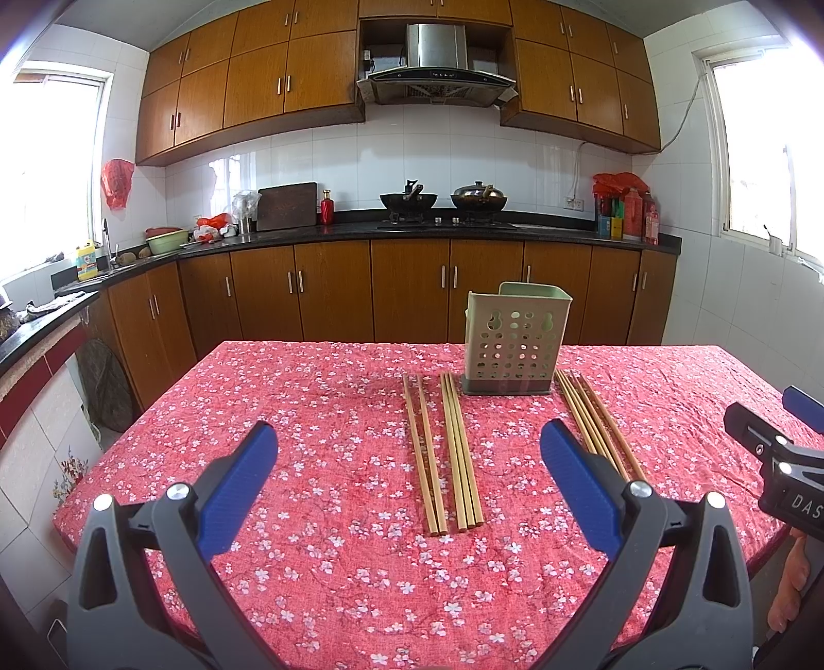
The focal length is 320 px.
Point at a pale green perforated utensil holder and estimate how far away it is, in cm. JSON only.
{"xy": [516, 327], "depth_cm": 37.8}
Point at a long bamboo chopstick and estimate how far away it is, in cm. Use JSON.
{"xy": [413, 429], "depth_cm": 35.1}
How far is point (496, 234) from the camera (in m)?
1.429
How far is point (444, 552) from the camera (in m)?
0.207
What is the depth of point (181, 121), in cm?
124.0
